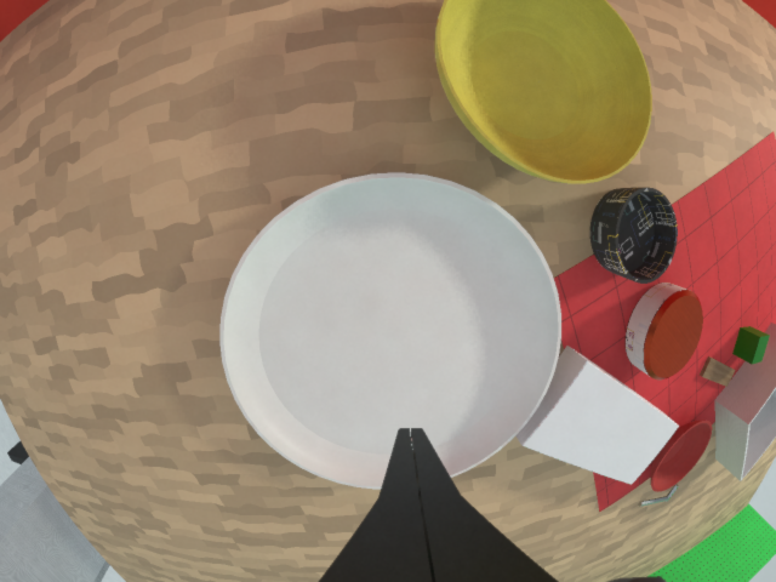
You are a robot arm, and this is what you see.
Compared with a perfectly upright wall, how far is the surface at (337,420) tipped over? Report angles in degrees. 90 degrees
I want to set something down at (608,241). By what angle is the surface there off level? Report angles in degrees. 89 degrees
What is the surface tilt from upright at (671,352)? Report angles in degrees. 90 degrees
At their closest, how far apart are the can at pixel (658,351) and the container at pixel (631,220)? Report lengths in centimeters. 2.6 cm
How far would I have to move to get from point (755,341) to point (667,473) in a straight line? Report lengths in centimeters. 20.5 cm
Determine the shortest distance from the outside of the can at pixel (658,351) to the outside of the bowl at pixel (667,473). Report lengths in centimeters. 10.8 cm
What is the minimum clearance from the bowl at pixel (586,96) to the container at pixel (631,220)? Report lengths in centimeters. 2.8 cm
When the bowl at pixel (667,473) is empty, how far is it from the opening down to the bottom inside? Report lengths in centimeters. 2.6 cm
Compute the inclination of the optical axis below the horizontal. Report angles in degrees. 75 degrees
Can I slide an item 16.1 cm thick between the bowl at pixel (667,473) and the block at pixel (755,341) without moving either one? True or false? false
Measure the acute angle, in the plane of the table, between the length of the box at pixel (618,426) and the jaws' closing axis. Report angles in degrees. 31 degrees
